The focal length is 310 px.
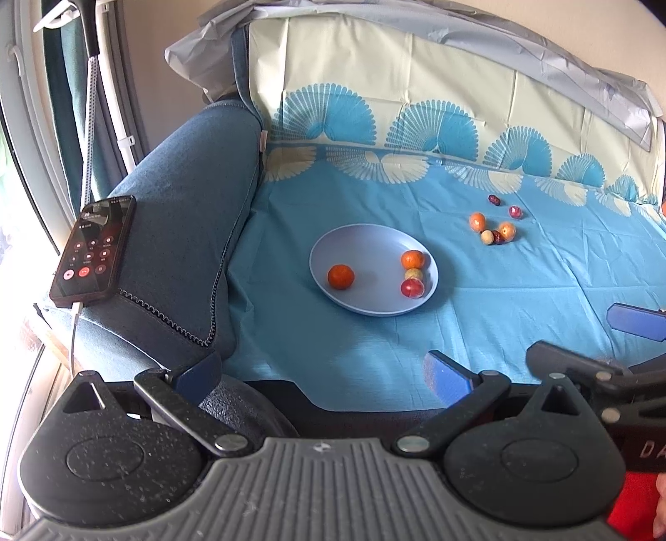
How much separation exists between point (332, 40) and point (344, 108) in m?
0.18

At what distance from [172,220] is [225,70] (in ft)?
1.84

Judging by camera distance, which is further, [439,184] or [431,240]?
[439,184]

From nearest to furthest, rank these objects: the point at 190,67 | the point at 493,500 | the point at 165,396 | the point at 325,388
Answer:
1. the point at 493,500
2. the point at 165,396
3. the point at 325,388
4. the point at 190,67

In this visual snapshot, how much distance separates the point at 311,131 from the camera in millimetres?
715

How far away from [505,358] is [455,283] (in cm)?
15.1

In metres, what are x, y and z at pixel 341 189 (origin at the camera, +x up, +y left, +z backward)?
(0.192, -0.038, -0.658)

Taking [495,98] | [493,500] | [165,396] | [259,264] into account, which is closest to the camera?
[493,500]

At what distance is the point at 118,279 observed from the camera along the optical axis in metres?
0.24

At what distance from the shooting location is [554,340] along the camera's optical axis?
38.1 cm

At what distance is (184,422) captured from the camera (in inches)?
2.61

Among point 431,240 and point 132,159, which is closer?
point 431,240

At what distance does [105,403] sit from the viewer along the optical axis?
0.07m

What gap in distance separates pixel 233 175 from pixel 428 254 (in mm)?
364

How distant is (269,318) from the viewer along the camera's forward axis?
0.40 meters

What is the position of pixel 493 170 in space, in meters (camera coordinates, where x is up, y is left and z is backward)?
(0.307, -0.480, -0.753)

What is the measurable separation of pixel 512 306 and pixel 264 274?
0.40 metres

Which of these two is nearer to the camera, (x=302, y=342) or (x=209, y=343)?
(x=209, y=343)

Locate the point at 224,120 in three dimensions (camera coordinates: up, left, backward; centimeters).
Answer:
(34.3, 21.6, -58.8)

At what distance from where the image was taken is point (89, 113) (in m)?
0.49

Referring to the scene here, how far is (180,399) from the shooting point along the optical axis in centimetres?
7.7

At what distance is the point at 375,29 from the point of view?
56.6 centimetres

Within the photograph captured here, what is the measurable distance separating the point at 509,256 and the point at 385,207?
0.884ft
